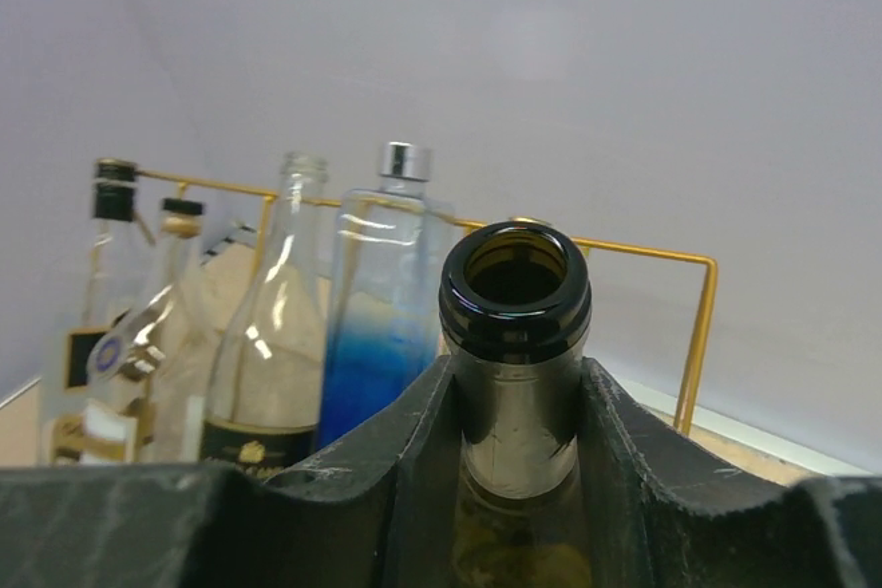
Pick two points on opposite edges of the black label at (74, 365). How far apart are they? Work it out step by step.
Physical size ≈ 5.0 cm
Opposite edges: (67, 387), (88, 329)
Size in the image = √((88 - 67)² + (387 - 329)²) = 62 px
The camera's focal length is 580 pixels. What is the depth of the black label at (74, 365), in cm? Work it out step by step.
Depth = focal length × physical size / size in the image = 580 × 5.0 / 62 = 46.8 cm
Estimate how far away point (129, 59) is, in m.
0.641
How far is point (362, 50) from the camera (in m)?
0.505
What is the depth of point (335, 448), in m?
0.092
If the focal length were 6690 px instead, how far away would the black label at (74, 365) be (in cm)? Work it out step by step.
Depth = focal length × physical size / size in the image = 6690 × 5.0 / 62 = 539.5 cm
